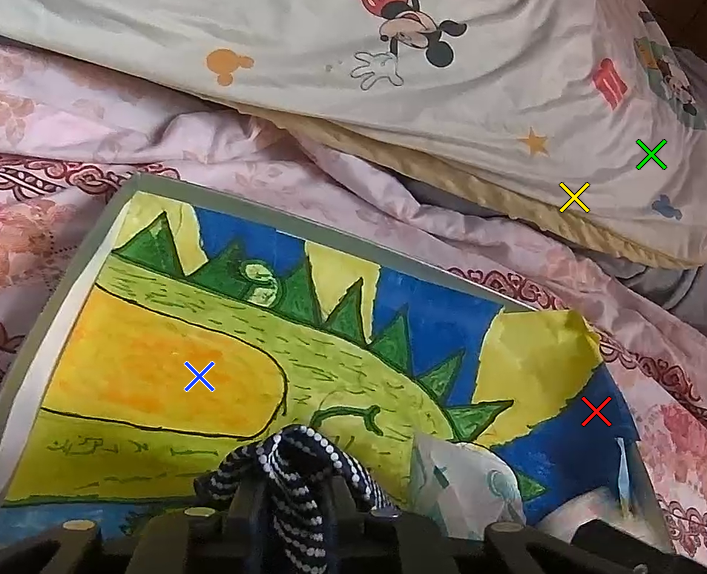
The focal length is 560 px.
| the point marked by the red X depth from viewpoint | 36.7 cm. |
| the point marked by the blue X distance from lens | 27.5 cm. |
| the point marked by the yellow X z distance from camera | 46.5 cm. |
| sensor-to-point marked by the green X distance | 47.2 cm. |
